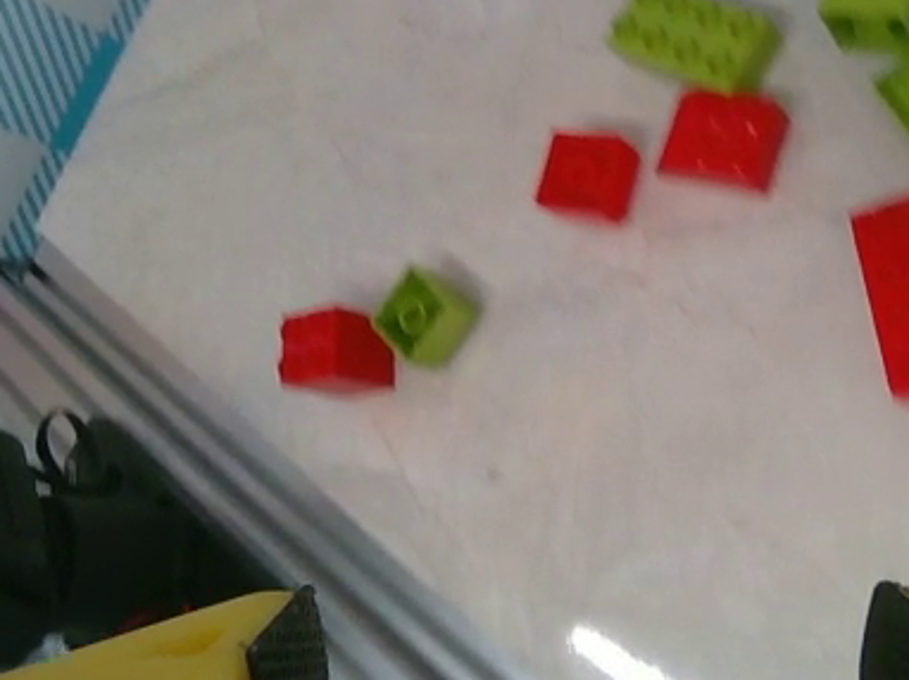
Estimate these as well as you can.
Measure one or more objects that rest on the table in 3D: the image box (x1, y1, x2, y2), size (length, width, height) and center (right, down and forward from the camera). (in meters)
- red toy brick: [659, 90, 790, 193]; [0.042, 0.034, 0.017]; [0.101, -0.073, 0.336] m
- red toy brick: [535, 133, 640, 223]; [0.032, 0.032, 0.023]; [0.055, -0.063, 0.366] m
- red toy brick: [278, 307, 395, 395]; [0.032, 0.032, 0.040]; [-0.048, 0.007, 0.420] m

